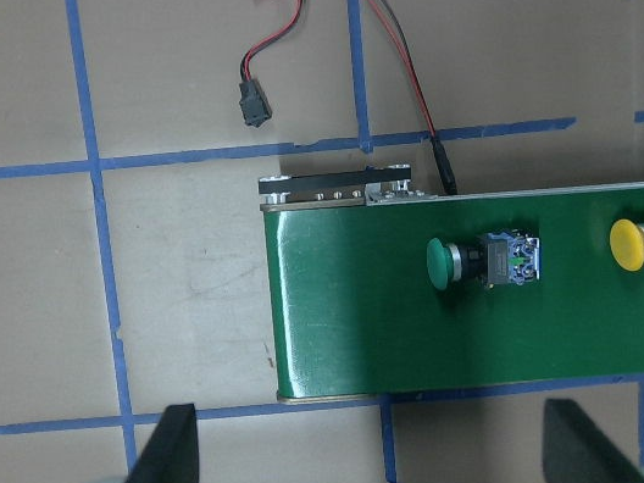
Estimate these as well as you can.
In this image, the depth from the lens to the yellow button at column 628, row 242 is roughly 42 cm.
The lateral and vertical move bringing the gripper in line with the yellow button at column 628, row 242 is 21 cm to the right and 1 cm up.
